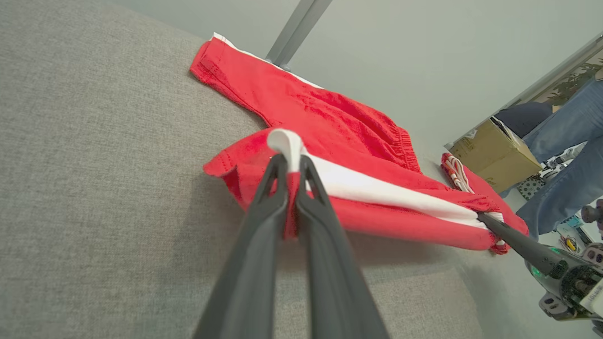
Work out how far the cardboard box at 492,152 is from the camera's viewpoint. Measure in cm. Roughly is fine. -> Its depth is about 117 cm.
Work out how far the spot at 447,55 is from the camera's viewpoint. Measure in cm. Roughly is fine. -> Its depth is about 85 cm.
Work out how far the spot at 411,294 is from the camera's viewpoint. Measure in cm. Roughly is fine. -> Its depth is about 26 cm.
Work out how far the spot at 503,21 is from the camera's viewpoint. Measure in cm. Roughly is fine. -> Its depth is about 80 cm.
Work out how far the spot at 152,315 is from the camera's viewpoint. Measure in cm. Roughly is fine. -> Its depth is about 13 cm.
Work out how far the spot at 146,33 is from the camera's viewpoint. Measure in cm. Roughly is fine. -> Its depth is about 24 cm.
